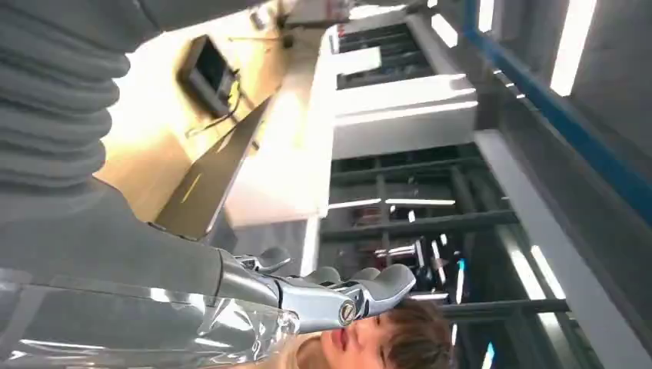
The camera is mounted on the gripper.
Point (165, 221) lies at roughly 0.517 metres from the camera.
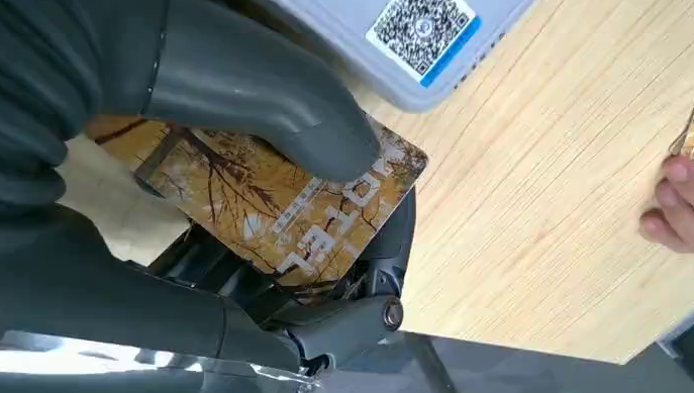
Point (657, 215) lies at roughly 0.265 metres from the camera.
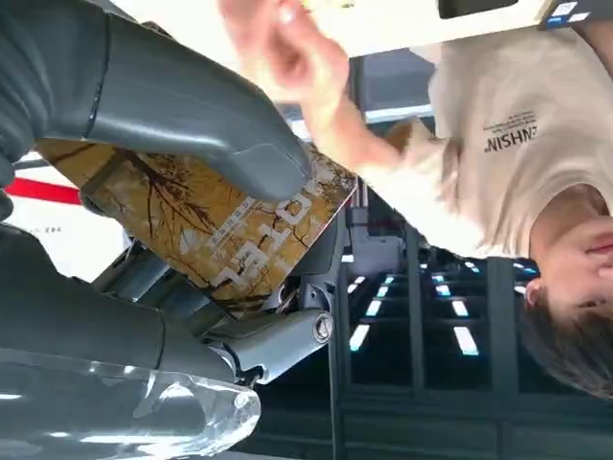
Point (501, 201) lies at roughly 0.685 metres from the camera.
